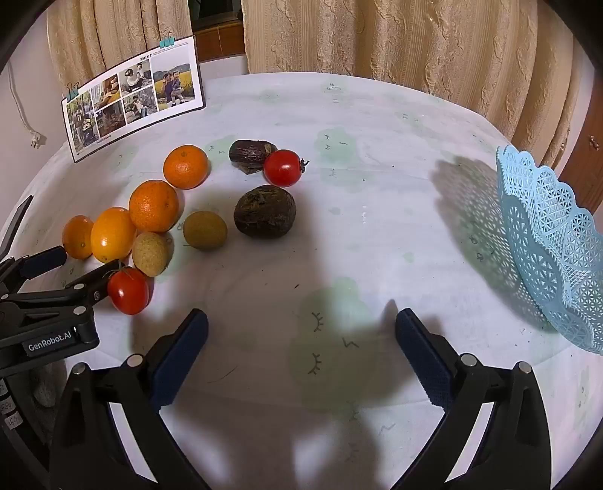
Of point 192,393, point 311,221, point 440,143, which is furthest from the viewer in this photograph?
point 440,143

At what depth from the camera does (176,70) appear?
10.13 inches

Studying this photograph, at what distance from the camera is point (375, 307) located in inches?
4.53

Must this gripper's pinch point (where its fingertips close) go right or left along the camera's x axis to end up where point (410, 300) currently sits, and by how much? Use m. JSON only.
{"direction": "right", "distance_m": 0.062}

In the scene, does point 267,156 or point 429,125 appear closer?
point 267,156

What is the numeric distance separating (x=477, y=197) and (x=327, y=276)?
17.5 centimetres

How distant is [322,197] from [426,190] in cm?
9.3

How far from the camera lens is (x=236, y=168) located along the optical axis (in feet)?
0.635

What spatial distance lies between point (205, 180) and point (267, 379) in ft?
0.540

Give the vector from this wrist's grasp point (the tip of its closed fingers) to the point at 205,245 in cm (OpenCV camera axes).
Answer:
(-5.7, -3.7, 0.2)

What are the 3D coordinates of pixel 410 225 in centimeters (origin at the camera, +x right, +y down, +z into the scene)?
(7.8, -1.4, 14.8)

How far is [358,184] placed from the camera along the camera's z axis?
0.175 m

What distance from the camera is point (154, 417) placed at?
0.038 m

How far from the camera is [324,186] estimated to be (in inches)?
6.83

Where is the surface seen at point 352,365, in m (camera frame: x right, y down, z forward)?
(0.026, 0.057, 0.098)

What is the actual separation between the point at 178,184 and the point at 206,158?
0.031m

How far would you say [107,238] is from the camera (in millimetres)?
115

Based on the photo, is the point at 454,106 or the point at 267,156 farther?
the point at 454,106

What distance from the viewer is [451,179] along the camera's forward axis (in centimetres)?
18.4

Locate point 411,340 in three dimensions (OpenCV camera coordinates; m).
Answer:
(0.049, 0.041, 0.087)

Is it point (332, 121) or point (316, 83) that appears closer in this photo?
point (332, 121)

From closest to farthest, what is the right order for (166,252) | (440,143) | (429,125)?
(166,252)
(440,143)
(429,125)

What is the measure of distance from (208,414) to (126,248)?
0.389 feet

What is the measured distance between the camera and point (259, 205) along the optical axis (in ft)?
0.435

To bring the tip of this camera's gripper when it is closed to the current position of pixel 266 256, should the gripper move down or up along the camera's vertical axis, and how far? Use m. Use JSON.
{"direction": "up", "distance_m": 0.031}

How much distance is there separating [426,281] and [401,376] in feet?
0.192

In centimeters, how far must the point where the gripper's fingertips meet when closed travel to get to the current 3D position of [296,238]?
4.4
